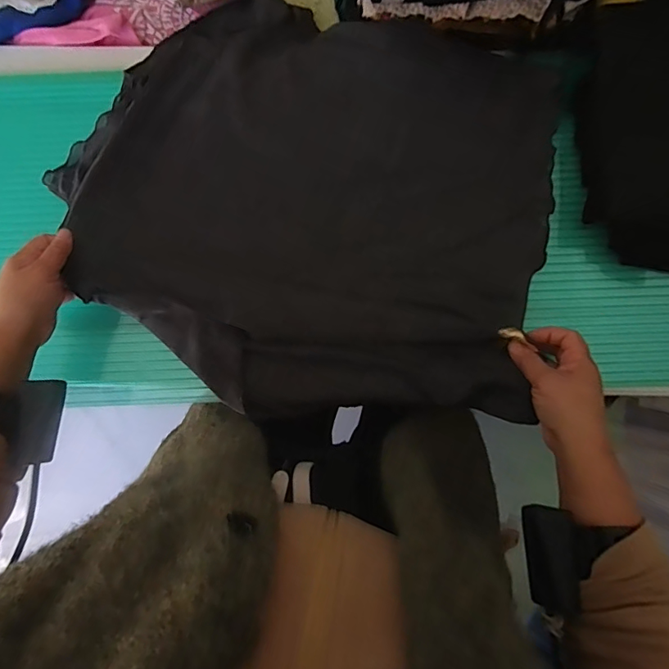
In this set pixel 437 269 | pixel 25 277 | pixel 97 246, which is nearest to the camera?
pixel 25 277

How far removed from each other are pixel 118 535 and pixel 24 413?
193 millimetres

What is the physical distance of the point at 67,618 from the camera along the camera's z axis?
0.229 meters

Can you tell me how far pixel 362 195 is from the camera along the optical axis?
1.694 ft

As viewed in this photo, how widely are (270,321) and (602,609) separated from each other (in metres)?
0.357

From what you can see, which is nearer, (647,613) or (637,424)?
(647,613)

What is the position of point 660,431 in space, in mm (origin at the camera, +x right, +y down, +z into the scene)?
(449, 126, 677)

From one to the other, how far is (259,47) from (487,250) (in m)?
0.376

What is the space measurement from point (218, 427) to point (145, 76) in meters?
0.424

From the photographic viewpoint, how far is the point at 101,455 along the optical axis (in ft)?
3.266

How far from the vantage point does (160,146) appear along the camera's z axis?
501 mm

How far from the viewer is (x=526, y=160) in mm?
508

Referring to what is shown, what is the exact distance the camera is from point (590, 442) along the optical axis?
15.84 inches

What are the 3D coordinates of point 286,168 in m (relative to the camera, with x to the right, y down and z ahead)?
(-0.057, -0.196, 0.509)

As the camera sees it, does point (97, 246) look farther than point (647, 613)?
Yes

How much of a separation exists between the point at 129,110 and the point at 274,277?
268 millimetres

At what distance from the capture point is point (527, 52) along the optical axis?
1.720ft

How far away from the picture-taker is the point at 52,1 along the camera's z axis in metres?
0.525

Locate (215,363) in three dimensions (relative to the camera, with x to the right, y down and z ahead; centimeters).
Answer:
(-12.7, 2.7, 48.5)

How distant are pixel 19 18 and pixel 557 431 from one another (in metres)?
0.785

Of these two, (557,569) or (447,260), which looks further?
(447,260)

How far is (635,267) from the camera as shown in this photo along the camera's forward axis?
525 mm

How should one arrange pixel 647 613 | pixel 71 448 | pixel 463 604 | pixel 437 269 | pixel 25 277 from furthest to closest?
pixel 71 448
pixel 437 269
pixel 25 277
pixel 647 613
pixel 463 604
